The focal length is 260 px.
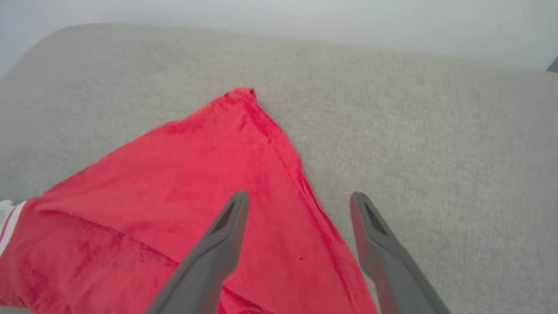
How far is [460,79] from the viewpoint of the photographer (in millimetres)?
278

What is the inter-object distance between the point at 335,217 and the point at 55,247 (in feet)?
0.929

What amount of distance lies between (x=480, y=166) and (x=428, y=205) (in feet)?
0.216

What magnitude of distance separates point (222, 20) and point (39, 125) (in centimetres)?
36.2

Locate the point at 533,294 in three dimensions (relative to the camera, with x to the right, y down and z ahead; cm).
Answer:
(18.8, 10.2, 17.2)

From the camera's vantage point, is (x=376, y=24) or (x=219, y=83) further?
(x=376, y=24)

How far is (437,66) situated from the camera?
0.293 m

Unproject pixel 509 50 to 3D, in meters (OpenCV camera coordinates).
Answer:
(0.382, -0.177, 0.392)

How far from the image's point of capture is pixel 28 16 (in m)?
0.707

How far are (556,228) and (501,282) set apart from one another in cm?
6.9

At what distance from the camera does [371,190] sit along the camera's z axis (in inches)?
8.96

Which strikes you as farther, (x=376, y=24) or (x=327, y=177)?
(x=376, y=24)

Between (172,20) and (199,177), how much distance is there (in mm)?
466

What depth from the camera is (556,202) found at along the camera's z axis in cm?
19.7

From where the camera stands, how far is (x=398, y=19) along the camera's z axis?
413 mm

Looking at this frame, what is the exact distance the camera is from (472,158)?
0.226 meters

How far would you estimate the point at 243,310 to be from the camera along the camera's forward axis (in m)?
0.191

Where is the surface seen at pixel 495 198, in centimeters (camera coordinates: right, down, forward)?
(18.5, 3.6, 20.6)

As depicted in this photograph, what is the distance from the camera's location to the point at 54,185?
1.004 ft

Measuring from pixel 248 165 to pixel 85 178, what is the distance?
7.41 inches

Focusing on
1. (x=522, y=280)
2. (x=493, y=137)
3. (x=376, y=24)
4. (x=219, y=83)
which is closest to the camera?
(x=522, y=280)

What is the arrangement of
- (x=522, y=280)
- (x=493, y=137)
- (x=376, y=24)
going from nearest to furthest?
1. (x=522, y=280)
2. (x=493, y=137)
3. (x=376, y=24)

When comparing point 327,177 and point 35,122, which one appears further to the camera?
point 35,122
